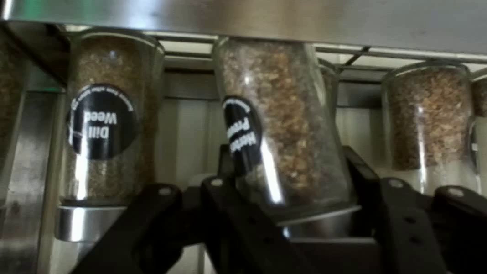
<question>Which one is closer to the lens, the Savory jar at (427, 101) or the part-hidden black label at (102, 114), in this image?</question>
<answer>part-hidden black label</answer>
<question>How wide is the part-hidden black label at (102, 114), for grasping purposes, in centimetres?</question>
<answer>2.8</answer>
